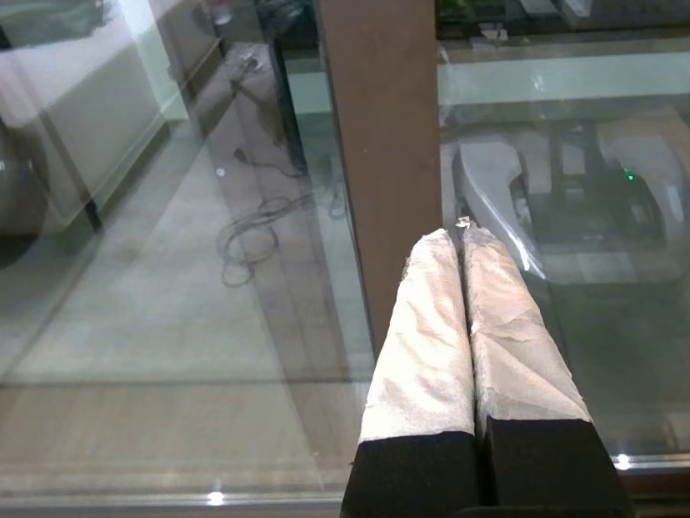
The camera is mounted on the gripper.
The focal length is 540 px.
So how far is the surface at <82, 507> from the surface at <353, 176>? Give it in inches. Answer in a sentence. The estimated distance from the surface at <353, 176> to the surface at <82, 507> is 36.7 inches.
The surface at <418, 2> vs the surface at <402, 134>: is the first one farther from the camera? Nope
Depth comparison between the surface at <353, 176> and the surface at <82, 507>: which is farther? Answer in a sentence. Depth comparison of the surface at <353, 176> and the surface at <82, 507>: the farther is the surface at <82, 507>.
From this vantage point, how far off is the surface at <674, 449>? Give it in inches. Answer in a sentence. In this image, the depth of the surface at <674, 449> is roughly 33.5 inches.
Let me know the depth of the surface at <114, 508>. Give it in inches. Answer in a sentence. From where the picture was taken, the surface at <114, 508> is about 40.2 inches away.
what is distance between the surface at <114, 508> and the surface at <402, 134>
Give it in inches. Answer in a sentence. From the surface at <114, 508> to the surface at <402, 134> it is 37.3 inches.
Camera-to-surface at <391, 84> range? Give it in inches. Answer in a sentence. The distance between the lens and the surface at <391, 84> is 14.6 inches.
